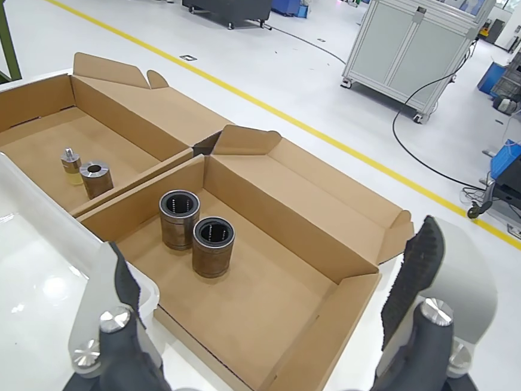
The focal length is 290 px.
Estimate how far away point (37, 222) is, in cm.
37.4
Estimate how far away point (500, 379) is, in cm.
113.1
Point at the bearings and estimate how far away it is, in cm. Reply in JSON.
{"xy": [178, 219], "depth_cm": 36.6}
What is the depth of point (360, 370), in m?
0.37
